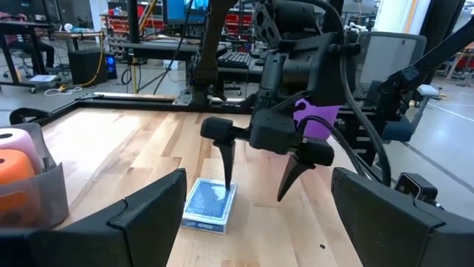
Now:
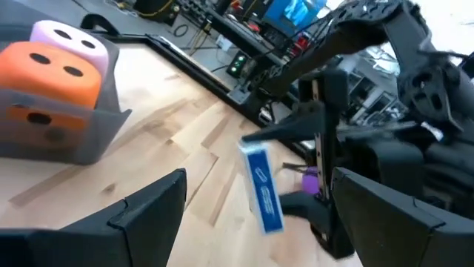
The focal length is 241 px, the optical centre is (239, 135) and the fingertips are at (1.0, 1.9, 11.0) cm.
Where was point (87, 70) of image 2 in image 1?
[7, 155]
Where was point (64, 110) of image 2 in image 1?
[1, 194]
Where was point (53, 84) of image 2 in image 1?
out of view
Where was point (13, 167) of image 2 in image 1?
out of view
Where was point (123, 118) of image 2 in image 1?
[60, 170]
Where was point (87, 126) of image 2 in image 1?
[33, 194]
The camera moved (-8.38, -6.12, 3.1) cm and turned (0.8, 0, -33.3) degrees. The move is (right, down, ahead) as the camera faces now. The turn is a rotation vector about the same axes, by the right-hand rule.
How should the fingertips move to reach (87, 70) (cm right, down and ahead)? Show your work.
Same point in image 1: (7, 155)
Lens distortion: small
With the camera's turn undone = (7, 155) rotated by (-0.8, 0, 33.3) degrees = (34, 28)
Disparity in x = 34 - 87 = -53 px
Pixels from centre = 34 - 239 = -205 px
Depth = (focal length * move right - pixels from centre * move ahead) / disparity = (241 * (-8.38) - (-205) * 3.1) / (-53) = (-2019.58 - (-635.5)) / (-53) = -1384.08 / (-53) = 26.1 cm
Right of the camera ≈ -16.7 cm
Down from the camera ≈ -7.1 cm
From the fingertips = (right, down, depth) - fingertips = (-16.7, -7.1, 26.1) - (1.0, 1.9, 11.0) = (-17.7, -9.0, 15.1) cm
Is that point where the fingertips would close? no
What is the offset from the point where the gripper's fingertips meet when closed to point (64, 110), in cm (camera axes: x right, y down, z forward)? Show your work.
Same point in image 1: (1, 194)
Lens distortion: small
With the camera's turn undone = (1, 194) rotated by (-0.8, 0, 33.3) degrees = (7, 57)
Disparity in x = 7 - 64 = -57 px
Pixels from centre = 7 - 239 = -232 px
Depth = (focal length * move right - pixels from centre * move ahead) / disparity = (241 * (-8.38) - (-232) * 3.1) / (-57) = (-2019.58 - (-719.2)) / (-57) = -1300.38 / (-57) = 22.8 cm
Right of the camera ≈ -16.8 cm
Down from the camera ≈ -2.4 cm
From the fingertips = (right, down, depth) - fingertips = (-16.8, -2.4, 22.8) - (1.0, 1.9, 11.0) = (-17.8, -4.3, 11.8) cm
Is that point where the fingertips would close? no
